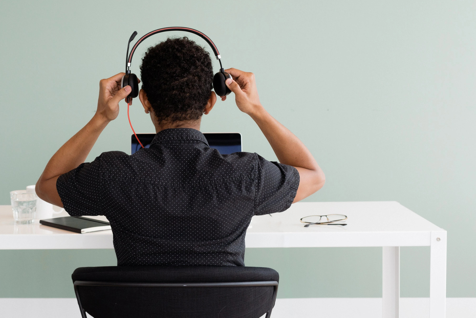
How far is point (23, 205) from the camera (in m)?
1.64
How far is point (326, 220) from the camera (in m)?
1.66
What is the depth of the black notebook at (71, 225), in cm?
157.5
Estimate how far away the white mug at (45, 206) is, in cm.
169.9
